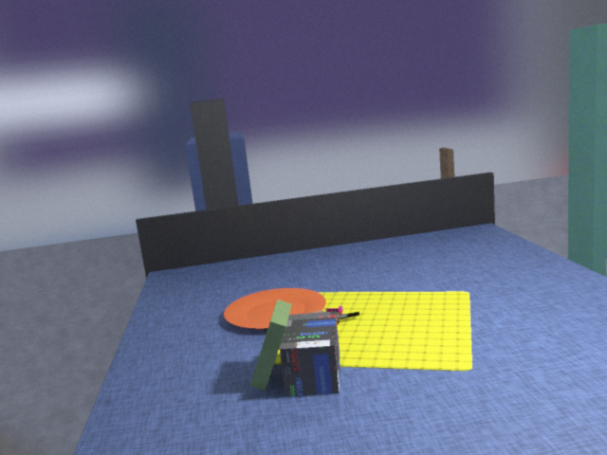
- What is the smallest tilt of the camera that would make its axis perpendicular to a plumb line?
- 14 degrees
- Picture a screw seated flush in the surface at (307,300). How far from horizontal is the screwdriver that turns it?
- 75 degrees
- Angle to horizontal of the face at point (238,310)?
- 13 degrees
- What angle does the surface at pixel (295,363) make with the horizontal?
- 90 degrees
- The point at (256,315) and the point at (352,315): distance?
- 21.1 centimetres
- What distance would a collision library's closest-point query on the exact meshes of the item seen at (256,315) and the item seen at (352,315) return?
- 3.2 centimetres
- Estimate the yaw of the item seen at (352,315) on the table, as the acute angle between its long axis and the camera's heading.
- 78 degrees
